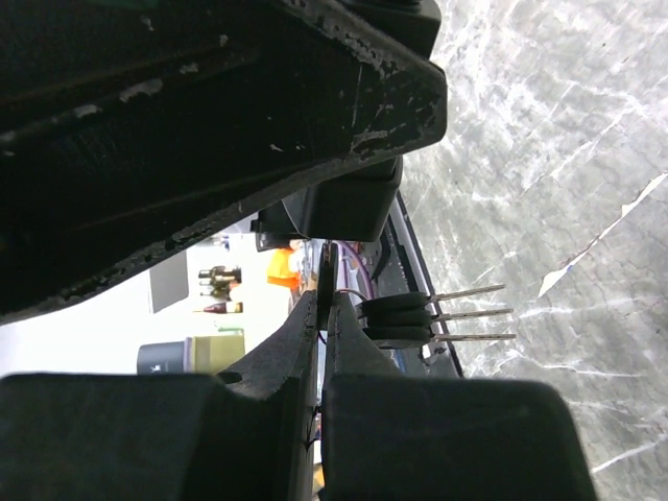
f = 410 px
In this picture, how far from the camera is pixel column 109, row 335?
95.6in.
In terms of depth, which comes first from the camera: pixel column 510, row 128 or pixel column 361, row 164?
Pixel column 361, row 164.
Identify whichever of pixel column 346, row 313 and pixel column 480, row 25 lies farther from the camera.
Pixel column 480, row 25.
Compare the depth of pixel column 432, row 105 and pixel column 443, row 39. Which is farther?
Pixel column 443, row 39.
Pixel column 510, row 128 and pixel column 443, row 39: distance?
4.8in.
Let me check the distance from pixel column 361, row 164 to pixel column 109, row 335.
109.7in.
